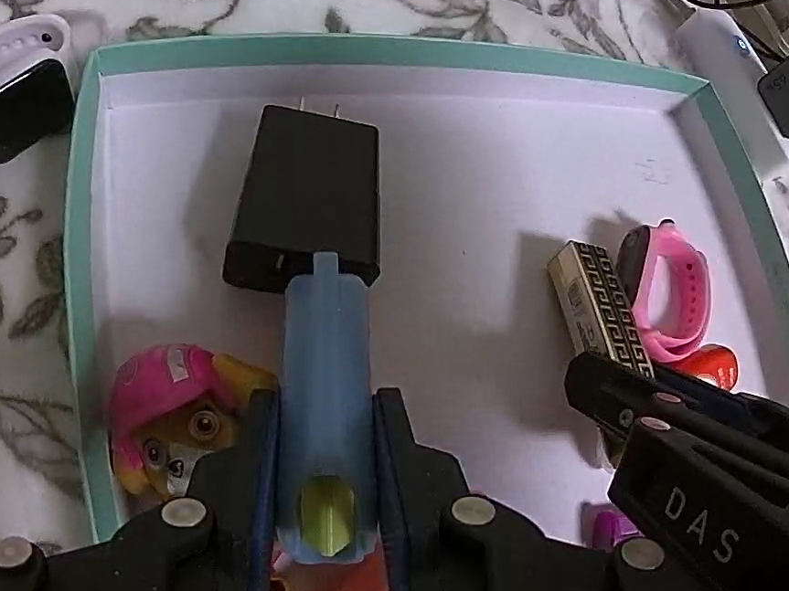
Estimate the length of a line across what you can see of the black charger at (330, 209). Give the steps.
True span ≈ 4.0 cm
Opposite edges: (240, 193), (380, 219)
Apparent span = √((380 − 240)² + (219 − 193)²) = 142 px
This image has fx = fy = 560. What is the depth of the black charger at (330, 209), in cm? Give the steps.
Distance from the camera = focal length × true span ÷ apparent span = 560 × 4.0 ÷ 142 = 15.8 cm
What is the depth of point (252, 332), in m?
0.168
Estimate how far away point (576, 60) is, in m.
0.210
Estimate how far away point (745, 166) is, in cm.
21.8
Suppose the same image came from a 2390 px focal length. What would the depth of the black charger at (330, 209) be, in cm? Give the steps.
Distance from the camera = focal length × true span ÷ apparent span = 2390 × 4.0 ÷ 142 = 67.3 cm
